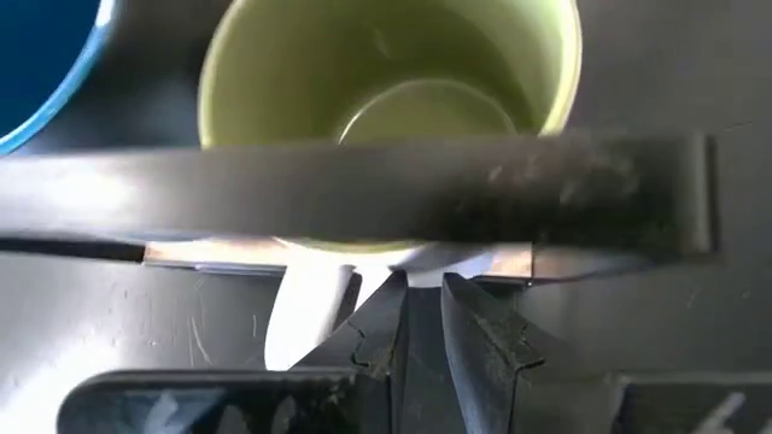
Input: What's the distance from the claw tips to the blue mug?
Output: approx. 0.153 metres
